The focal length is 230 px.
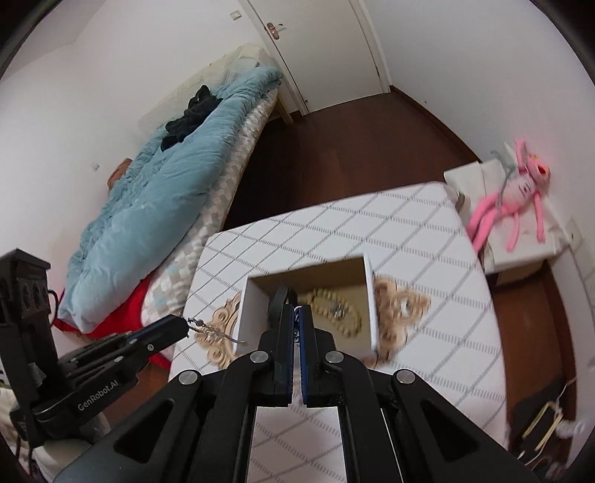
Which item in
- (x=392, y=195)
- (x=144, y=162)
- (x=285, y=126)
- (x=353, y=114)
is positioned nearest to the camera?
(x=392, y=195)

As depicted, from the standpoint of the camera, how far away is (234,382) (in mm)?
65

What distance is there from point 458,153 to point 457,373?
124.4cm

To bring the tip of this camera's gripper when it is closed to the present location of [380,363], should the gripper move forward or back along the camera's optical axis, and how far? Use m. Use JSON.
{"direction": "forward", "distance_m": 0.126}

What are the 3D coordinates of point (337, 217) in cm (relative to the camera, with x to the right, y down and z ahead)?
(7.7, -6.6, 42.6)

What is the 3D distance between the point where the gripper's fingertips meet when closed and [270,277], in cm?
20.1

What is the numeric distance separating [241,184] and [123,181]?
35.58 inches

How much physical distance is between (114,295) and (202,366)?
30.5cm

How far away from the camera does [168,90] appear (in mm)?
1578

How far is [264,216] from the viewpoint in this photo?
1.25m

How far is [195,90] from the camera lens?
1562 millimetres

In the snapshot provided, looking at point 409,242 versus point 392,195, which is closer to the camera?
point 409,242

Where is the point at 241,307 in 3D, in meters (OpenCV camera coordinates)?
(-0.076, 0.077, 0.305)

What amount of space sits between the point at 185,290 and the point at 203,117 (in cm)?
122.5

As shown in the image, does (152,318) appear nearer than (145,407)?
No

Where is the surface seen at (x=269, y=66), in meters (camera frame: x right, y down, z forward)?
(-0.222, -1.561, 1.446)

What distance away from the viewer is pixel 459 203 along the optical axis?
401 millimetres

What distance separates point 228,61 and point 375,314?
7.099 feet

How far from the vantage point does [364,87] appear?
1679mm

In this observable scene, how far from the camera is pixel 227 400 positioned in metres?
0.06

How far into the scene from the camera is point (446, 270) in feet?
0.92

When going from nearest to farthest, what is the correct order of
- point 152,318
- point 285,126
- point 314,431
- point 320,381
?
point 320,381 → point 314,431 → point 152,318 → point 285,126

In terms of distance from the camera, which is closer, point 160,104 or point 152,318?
point 152,318

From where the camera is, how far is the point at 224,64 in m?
1.41

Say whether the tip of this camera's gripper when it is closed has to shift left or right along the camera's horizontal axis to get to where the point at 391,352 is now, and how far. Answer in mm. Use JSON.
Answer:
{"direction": "right", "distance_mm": 121}

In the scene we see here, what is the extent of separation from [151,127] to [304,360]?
105.11 inches

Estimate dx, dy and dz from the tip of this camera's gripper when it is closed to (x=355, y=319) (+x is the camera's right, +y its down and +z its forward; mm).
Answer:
(80, 56, 169)
